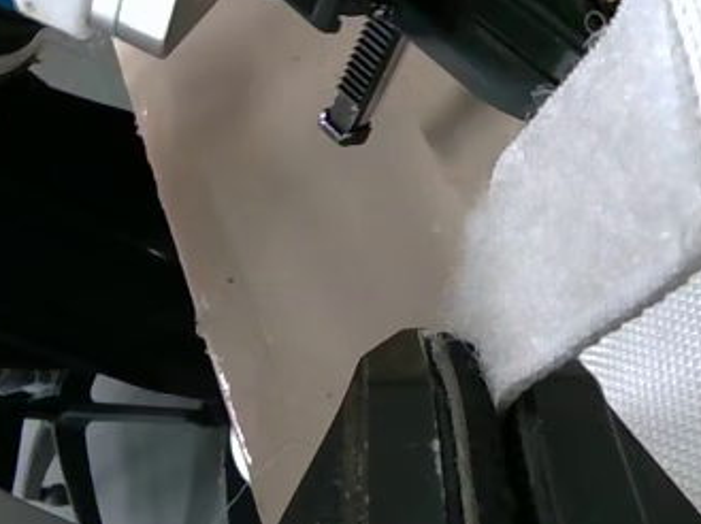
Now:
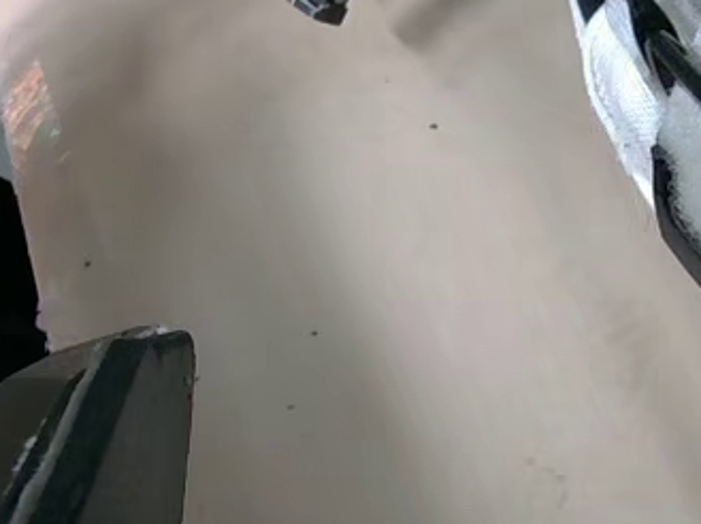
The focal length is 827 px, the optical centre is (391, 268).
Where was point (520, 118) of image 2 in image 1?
hidden
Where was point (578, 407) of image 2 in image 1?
hidden
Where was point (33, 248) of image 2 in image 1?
[183, 260]
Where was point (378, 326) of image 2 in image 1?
hidden
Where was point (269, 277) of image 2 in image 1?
[375, 304]
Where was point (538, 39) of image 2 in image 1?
hidden
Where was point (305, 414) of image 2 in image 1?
hidden
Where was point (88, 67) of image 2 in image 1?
[206, 89]
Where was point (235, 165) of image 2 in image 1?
[338, 196]
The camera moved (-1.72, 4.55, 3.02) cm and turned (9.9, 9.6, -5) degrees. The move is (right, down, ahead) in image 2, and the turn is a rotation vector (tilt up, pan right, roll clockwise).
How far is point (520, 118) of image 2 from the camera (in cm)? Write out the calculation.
Match in image 1: hidden, so can't triangulate
Depth by eye ≈ 17.5 cm
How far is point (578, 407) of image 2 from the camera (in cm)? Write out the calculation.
Match in image 1: hidden, so can't triangulate
Depth by eye ≈ 14.2 cm
